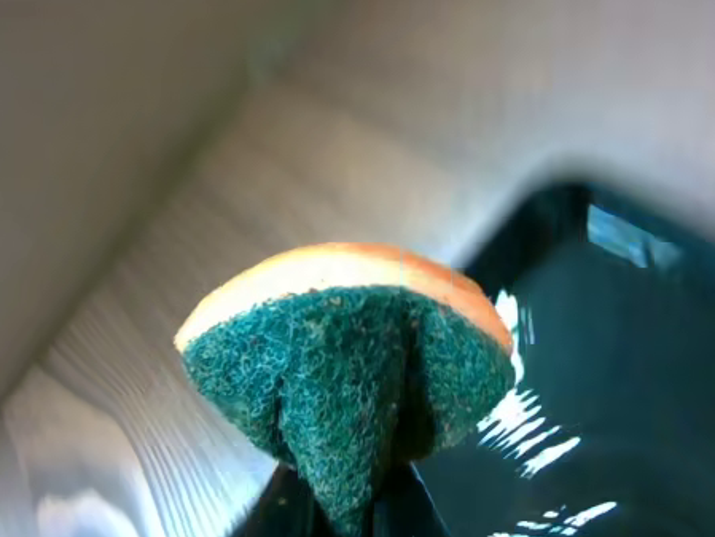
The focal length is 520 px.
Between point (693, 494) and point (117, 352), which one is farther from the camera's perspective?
point (117, 352)

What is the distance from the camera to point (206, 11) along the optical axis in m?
0.40

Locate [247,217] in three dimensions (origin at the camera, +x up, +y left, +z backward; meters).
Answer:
(0.038, 0.081, -0.382)

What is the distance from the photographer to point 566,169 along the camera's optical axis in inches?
11.11

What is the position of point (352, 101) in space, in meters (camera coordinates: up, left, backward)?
(0.122, 0.004, -0.378)

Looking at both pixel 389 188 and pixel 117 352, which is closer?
pixel 389 188

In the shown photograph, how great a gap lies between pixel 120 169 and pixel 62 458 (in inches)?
8.89

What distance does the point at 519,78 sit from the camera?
320mm

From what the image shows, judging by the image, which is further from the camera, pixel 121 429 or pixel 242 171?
pixel 242 171

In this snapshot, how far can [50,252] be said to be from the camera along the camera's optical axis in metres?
0.41

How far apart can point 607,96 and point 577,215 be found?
0.266 feet

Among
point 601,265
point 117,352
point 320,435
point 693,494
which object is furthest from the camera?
point 117,352

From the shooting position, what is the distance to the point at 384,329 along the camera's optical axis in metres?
0.07

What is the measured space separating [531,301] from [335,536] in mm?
209

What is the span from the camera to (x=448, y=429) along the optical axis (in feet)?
0.28

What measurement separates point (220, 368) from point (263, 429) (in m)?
0.01

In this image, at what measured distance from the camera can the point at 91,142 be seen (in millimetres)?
388

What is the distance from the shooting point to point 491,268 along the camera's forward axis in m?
0.26

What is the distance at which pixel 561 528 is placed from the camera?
0.22 metres

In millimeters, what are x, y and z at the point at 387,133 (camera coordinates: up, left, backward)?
(91, -20, -351)

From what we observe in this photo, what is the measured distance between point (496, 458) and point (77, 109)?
0.36m

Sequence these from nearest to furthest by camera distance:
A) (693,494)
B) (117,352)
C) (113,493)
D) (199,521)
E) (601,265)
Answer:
(693,494) → (601,265) → (199,521) → (113,493) → (117,352)

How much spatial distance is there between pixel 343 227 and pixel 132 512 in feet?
0.76
